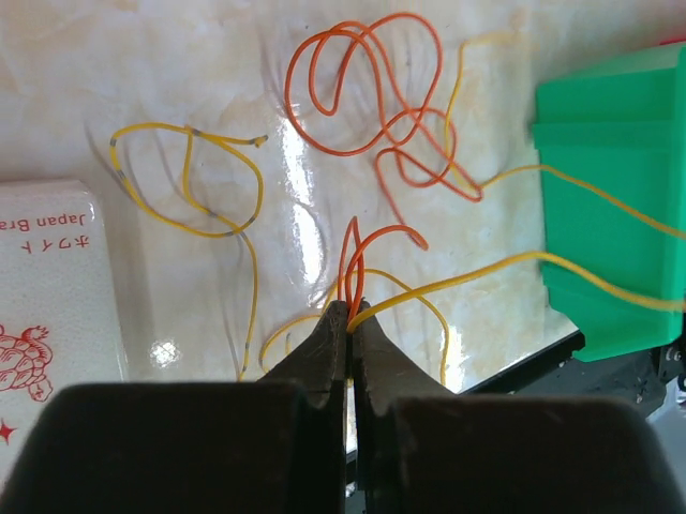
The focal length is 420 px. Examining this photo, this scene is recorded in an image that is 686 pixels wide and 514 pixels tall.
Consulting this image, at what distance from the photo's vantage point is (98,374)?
0.419 feet

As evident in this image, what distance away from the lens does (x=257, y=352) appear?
185 millimetres

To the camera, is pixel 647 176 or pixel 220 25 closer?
pixel 220 25

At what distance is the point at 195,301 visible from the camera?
6.55 inches

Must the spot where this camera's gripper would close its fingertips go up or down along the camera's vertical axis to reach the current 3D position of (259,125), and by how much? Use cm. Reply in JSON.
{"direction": "up", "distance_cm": 7.1}

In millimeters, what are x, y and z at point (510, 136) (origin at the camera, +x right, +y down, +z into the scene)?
(90, -67, 232)

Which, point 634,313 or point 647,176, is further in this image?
point 634,313

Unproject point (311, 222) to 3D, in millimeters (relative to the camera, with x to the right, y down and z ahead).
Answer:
(-16, -16, 184)

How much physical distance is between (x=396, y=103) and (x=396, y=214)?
0.169ft

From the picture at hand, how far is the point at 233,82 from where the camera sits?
0.508ft

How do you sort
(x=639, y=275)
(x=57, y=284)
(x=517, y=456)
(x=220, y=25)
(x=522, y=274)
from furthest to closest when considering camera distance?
(x=522, y=274), (x=639, y=275), (x=220, y=25), (x=57, y=284), (x=517, y=456)

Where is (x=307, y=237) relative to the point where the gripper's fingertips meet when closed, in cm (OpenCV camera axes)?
(-1.9, -2.8, 3.5)

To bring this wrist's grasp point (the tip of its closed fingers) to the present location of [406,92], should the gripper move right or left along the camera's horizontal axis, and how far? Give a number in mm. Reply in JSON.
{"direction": "right", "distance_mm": 26}

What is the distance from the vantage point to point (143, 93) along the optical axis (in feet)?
0.464

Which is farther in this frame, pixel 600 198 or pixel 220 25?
pixel 600 198

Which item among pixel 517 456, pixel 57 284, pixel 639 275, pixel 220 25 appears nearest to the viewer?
pixel 517 456

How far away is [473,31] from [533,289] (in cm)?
16.1

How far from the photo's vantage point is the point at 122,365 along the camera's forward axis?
13.2cm

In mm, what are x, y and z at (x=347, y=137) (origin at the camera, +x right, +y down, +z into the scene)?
(0, -53, 183)

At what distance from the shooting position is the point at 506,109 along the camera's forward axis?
22.6 cm

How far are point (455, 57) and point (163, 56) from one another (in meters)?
0.132

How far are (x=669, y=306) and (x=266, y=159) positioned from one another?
20.5 centimetres

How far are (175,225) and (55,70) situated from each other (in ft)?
0.196

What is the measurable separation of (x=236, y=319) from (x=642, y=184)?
197mm

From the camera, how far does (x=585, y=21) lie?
0.790 ft

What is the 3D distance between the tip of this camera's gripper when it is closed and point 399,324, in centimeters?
8.0

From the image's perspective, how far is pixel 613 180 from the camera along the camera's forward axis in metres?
0.209
